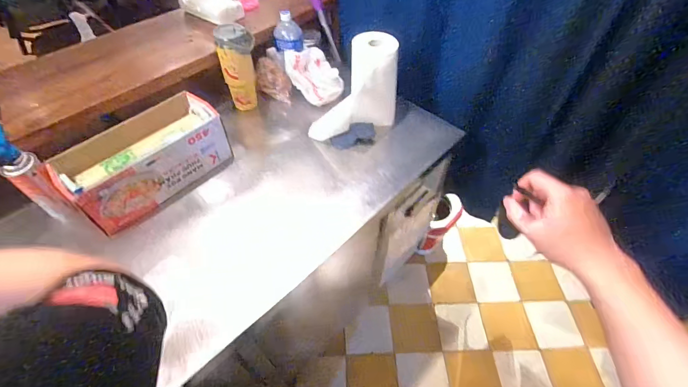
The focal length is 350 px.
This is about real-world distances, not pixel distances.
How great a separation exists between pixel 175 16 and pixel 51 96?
45.9 cm

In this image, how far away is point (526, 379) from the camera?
142.1 cm

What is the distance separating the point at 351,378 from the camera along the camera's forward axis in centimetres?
144.5

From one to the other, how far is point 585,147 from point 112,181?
3.800ft

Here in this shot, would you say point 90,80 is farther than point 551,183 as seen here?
Yes

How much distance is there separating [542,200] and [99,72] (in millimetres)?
1340

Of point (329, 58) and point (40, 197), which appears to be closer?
point (40, 197)

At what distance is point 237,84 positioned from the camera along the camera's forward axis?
3.321 ft

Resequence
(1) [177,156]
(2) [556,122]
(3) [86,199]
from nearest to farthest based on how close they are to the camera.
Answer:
(3) [86,199] < (1) [177,156] < (2) [556,122]

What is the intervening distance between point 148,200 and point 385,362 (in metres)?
1.15

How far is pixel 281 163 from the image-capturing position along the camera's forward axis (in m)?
1.02

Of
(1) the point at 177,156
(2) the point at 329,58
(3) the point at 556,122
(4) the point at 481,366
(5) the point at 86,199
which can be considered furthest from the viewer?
(4) the point at 481,366

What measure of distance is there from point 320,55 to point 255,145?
0.37 m

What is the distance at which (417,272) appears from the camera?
5.742 feet

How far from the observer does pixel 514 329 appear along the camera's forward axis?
1708mm

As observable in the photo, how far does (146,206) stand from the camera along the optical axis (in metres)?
0.86

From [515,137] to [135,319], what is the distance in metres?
1.14

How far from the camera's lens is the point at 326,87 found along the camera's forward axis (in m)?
1.10

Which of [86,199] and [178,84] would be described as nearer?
[86,199]

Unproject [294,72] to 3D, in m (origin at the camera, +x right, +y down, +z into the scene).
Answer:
(-0.159, -0.386, 1.106)

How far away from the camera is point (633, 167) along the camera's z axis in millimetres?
764

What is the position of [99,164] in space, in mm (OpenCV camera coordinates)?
(-589, -70, 832)

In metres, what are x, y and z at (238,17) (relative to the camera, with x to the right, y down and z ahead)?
(-0.355, -0.592, 1.161)
